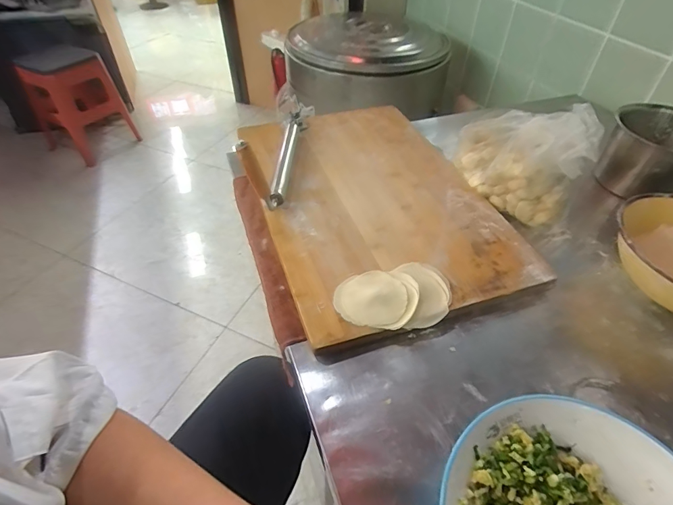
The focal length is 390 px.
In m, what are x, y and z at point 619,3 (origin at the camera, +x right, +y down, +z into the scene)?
(0.627, -0.552, 0.861)

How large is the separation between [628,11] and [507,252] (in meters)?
0.75

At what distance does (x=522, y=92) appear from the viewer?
118.4cm

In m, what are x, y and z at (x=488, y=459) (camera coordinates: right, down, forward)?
(0.117, 0.160, 0.303)

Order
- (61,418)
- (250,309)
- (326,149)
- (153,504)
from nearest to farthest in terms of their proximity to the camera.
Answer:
(153,504) < (61,418) < (326,149) < (250,309)

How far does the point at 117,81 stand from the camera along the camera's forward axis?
94.01 inches

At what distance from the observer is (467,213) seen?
565mm

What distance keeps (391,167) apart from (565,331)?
353 mm

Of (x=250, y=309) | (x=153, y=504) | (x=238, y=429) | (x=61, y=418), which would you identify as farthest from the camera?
(x=250, y=309)

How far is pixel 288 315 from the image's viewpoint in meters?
0.46

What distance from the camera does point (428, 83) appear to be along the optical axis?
1123 mm

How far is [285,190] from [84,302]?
148.6 cm

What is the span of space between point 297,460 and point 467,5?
1.42 metres

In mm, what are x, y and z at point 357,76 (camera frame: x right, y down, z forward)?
(57, -489, 1082)

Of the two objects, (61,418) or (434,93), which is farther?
(434,93)

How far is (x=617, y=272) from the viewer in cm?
52.1

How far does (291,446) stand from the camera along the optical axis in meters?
0.58

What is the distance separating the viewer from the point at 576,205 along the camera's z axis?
0.74 m

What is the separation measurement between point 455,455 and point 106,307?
1647 millimetres

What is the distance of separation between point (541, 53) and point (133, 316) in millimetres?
1647

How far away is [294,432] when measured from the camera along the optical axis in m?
0.59

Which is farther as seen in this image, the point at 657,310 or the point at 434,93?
the point at 434,93
